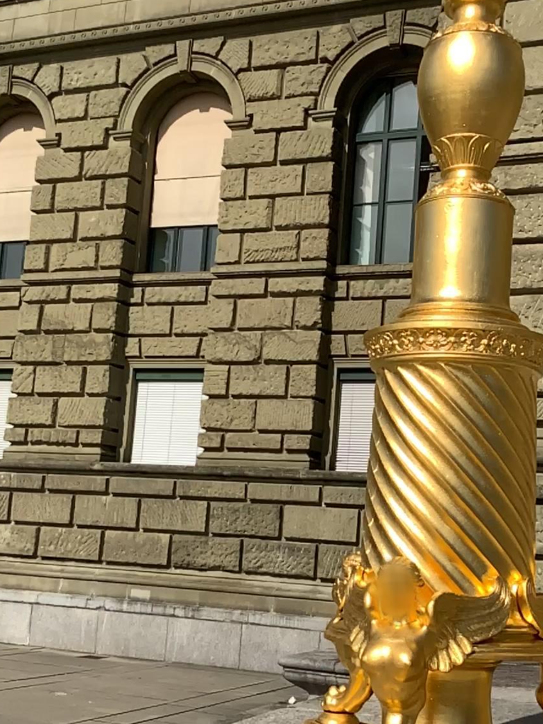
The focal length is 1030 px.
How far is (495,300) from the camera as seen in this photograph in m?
2.22

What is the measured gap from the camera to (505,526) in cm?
213

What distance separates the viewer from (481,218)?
2.20m

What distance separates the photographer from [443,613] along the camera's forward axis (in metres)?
1.97

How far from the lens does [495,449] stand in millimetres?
2145

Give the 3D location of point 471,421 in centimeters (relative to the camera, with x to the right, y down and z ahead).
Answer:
(42, 12, 214)

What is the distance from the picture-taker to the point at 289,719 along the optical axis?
8.71 ft

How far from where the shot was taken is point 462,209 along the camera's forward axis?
2.20 m

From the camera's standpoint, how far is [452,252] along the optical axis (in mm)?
2211

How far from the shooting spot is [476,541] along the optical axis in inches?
82.4
